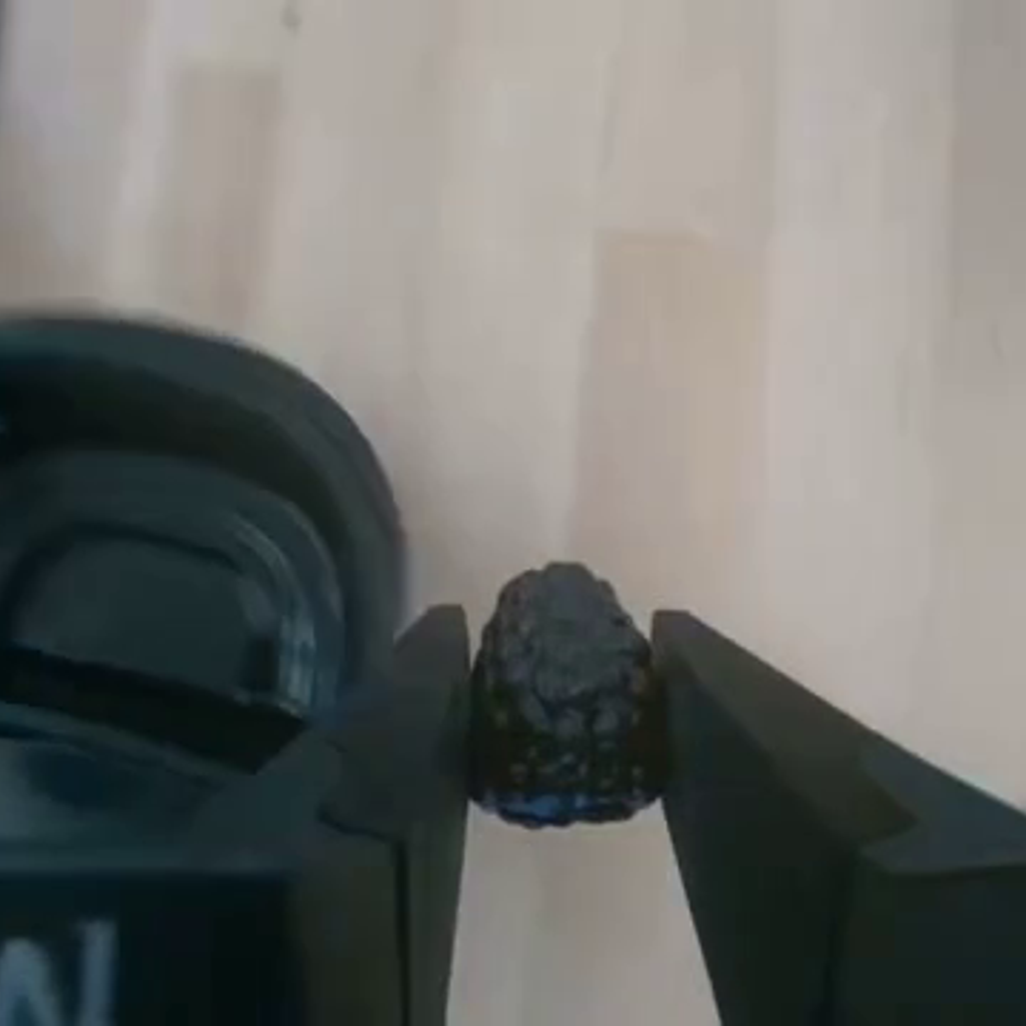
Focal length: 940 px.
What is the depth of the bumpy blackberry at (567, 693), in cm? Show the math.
True size ≈ 2.7 cm
Opposite edges: (567, 562), (567, 825)
Size in pixels = 825 − 562 = 263 px
Distance = focal length × true size / size in pixels = 940 × 2.7 / 263 = 9.7 cm
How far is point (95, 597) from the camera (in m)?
0.246
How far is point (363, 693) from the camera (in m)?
0.083
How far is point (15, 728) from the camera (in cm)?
20.7
